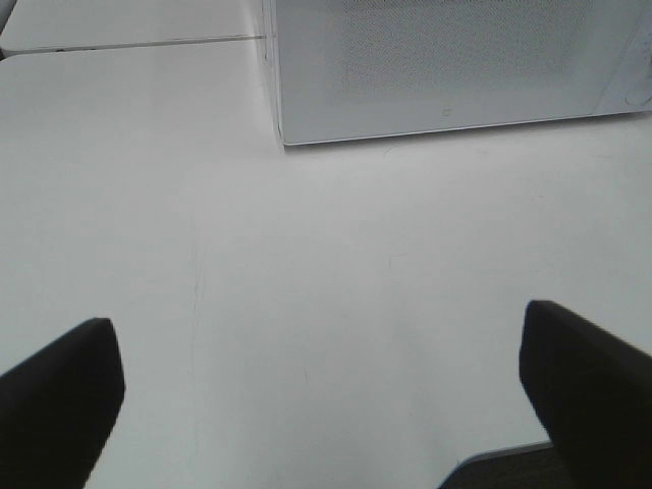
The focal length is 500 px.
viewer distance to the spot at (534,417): 362 mm
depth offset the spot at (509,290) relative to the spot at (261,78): -206 mm
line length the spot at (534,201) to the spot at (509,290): 115 mm
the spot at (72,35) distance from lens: 704 mm
